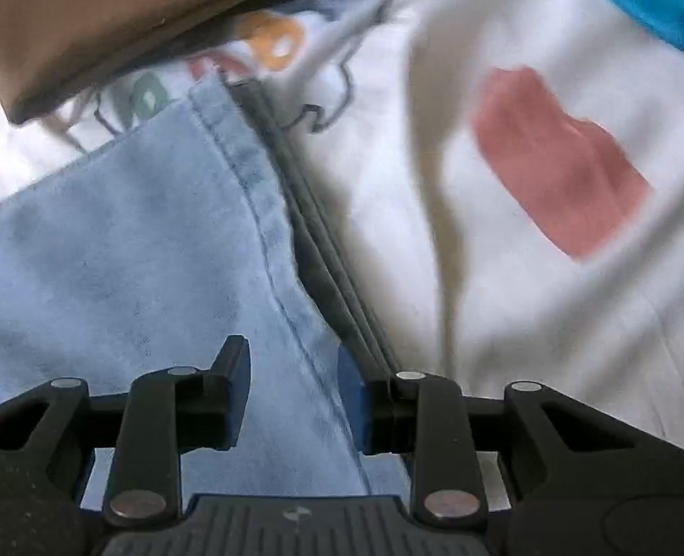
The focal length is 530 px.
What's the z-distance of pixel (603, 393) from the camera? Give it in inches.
7.0

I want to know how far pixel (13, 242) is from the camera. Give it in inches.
9.8

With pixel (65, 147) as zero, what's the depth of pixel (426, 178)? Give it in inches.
-2.0

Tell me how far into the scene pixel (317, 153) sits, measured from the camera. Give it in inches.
9.2

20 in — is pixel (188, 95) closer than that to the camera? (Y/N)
Y.

